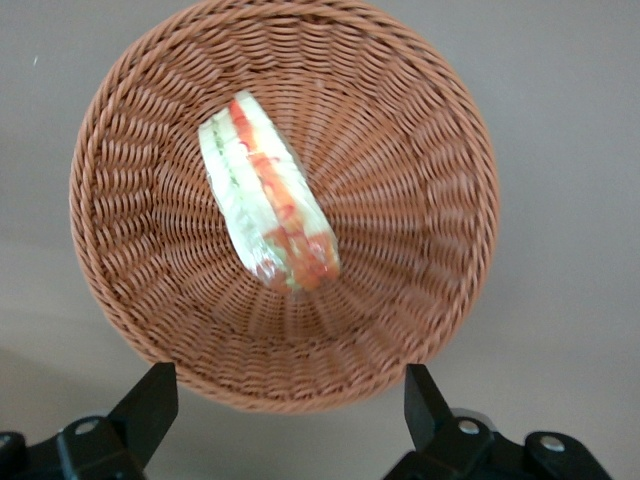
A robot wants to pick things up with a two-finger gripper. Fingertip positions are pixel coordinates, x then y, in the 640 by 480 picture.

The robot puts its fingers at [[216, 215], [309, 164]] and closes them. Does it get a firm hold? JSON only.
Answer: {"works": true}

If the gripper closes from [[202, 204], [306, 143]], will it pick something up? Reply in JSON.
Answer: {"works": true}

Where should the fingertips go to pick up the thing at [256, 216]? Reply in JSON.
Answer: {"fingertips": [[209, 217], [316, 160]]}

